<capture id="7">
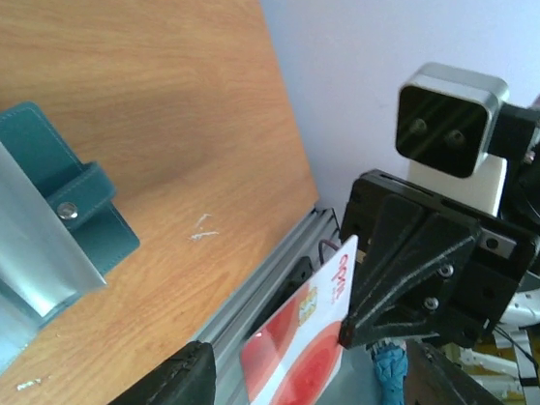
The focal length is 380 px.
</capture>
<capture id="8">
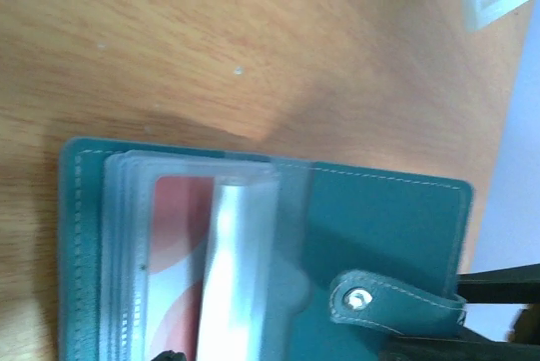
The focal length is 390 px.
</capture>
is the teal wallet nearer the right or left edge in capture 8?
Right.
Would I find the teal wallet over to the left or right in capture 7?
Left.
